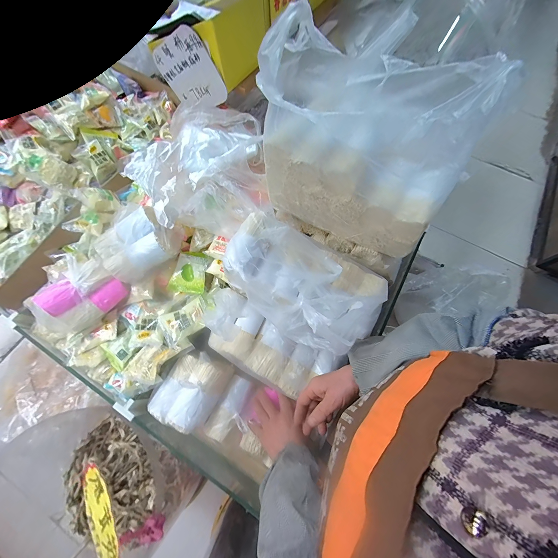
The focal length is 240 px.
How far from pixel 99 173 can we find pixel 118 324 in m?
0.416

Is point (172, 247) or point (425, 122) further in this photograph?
point (172, 247)

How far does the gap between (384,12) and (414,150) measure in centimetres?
94.0

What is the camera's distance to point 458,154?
0.946 feet

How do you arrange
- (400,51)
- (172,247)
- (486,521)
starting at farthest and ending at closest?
1. (400,51)
2. (172,247)
3. (486,521)

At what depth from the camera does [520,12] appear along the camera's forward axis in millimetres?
1335

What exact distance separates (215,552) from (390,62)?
1.208m

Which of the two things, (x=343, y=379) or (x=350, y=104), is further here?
(x=350, y=104)

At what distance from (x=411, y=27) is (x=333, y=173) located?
0.876 feet

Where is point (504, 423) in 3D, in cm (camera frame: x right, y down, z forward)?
(17.9, 11.5, 18.7)

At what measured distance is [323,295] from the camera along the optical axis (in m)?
0.430

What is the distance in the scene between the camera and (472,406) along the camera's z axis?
0.687ft

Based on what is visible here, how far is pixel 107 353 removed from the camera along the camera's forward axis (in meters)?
0.520

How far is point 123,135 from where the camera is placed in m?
0.724

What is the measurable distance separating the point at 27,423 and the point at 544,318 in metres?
1.402

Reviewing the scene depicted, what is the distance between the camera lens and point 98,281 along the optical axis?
515mm

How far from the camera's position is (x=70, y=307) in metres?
0.493

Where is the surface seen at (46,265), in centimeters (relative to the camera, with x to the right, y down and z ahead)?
(-58.4, -3.4, 59.1)

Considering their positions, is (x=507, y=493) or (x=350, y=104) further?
(x=350, y=104)

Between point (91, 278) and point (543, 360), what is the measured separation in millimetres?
698

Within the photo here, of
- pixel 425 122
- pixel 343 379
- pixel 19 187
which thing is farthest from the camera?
pixel 19 187

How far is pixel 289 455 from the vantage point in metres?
0.435

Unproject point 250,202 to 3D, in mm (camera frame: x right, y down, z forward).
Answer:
(-65, -170, 526)
